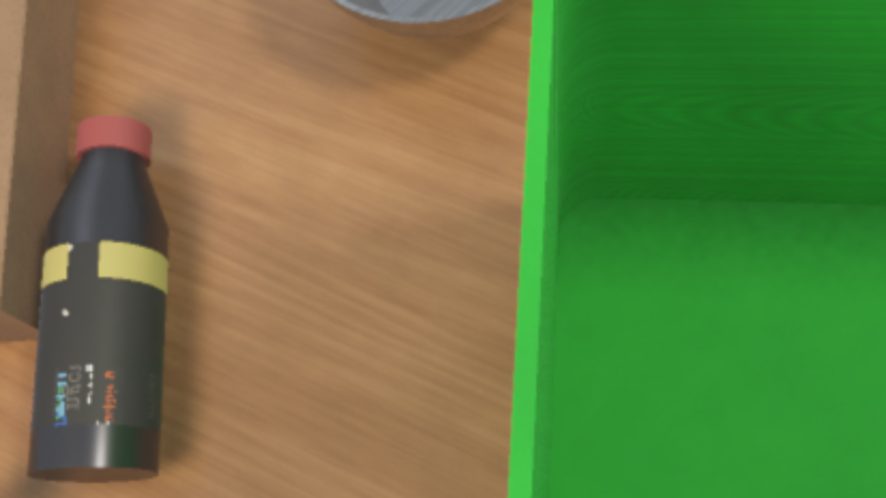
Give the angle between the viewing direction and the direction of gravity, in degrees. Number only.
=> 20
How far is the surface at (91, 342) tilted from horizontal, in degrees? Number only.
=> 15
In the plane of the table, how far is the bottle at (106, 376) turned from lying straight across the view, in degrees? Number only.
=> 87
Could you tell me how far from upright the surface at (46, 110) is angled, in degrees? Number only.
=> 0
